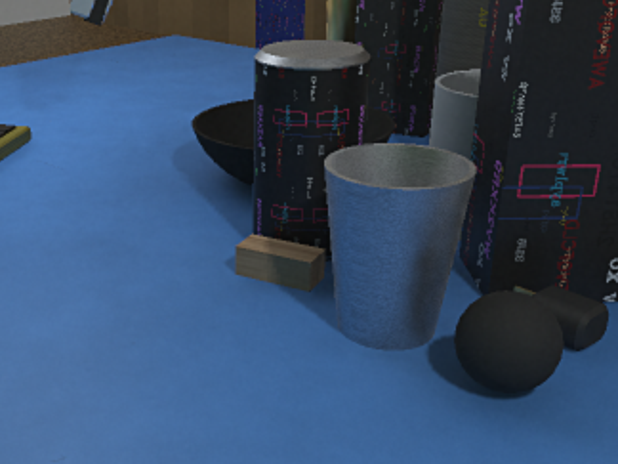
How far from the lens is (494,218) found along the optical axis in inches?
18.59

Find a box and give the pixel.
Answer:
[403,4]

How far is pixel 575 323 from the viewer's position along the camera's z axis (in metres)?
0.43

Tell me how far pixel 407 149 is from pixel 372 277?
76 mm

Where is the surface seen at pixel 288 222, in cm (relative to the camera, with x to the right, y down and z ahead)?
(-1.3, -0.6, 51.2)

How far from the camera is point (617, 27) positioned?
0.43 m

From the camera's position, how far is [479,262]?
0.50m

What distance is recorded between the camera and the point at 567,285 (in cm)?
48.6

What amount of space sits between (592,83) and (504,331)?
0.14 m

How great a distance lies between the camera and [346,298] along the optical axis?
43.2 centimetres

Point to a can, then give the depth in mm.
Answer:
(302, 130), 490 mm

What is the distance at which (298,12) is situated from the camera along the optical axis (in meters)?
2.58

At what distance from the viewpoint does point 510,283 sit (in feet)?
1.58

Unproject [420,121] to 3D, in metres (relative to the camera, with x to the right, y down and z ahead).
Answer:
(0.093, -0.095, 0.770)
